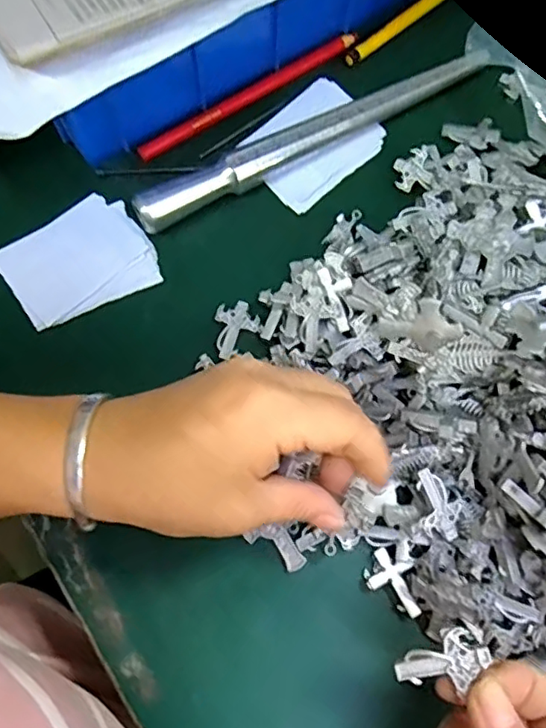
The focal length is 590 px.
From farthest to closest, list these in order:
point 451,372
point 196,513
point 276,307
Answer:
point 276,307
point 451,372
point 196,513

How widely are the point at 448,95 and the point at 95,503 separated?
0.33 metres

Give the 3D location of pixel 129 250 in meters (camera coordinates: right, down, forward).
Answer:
(-0.083, -0.066, 0.339)

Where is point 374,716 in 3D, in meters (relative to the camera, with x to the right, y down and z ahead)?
(0.048, 0.169, 0.280)

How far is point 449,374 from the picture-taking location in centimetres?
27.7

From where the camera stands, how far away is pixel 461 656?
0.721ft

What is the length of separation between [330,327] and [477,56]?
0.691ft

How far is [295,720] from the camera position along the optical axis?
28.1cm

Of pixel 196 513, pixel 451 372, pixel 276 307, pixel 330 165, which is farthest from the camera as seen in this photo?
pixel 330 165

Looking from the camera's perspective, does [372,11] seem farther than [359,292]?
Yes

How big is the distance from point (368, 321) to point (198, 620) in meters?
0.17

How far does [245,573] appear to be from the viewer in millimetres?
298

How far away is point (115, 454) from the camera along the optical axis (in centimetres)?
21.8

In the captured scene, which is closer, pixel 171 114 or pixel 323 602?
pixel 323 602

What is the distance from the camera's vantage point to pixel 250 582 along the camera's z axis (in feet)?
0.97

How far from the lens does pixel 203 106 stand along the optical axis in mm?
361

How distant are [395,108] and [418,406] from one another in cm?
19.4

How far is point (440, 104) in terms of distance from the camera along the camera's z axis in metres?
0.38

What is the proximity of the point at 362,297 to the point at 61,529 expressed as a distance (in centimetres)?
19.4

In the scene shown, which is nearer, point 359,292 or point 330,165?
point 359,292

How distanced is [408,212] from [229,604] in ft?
0.74

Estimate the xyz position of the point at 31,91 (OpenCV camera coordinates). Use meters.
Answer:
(-0.109, -0.124, 0.265)

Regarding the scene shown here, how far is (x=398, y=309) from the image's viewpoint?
29.0 centimetres
